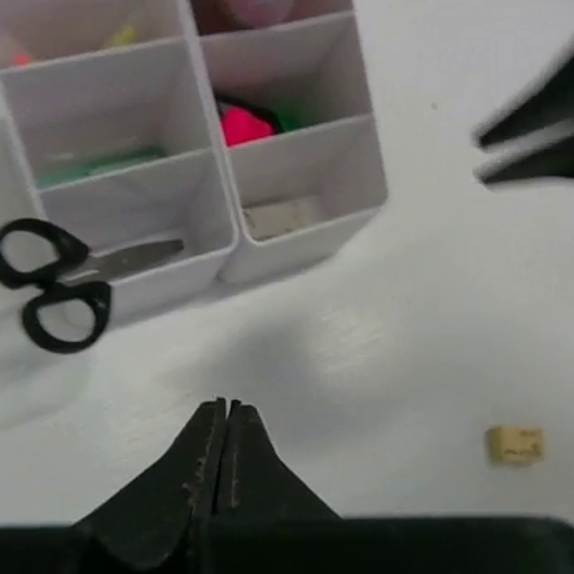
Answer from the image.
Seen from the wrist camera, the beige eraser at pixel <511, 443> is offset from the fingertips by 173 mm right.
Depth-wise, along the approach, the beige eraser at pixel <511, 443> lies in front of the fingers by 136 mm.
The side of the gripper that the scissors at pixel <77, 277> is on is the left.
